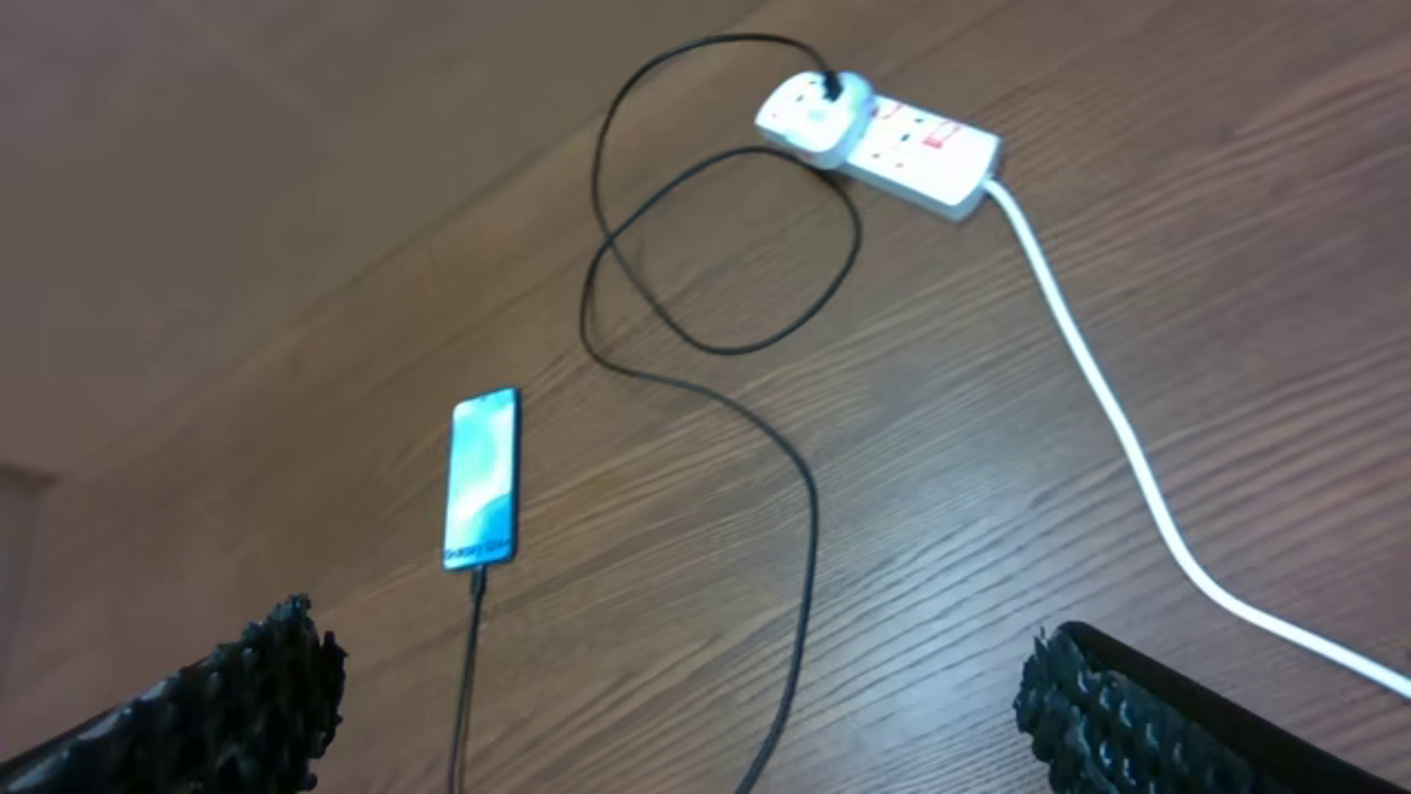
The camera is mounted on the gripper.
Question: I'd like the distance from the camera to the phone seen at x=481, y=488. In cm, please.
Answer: It's roughly 63cm from the lens.

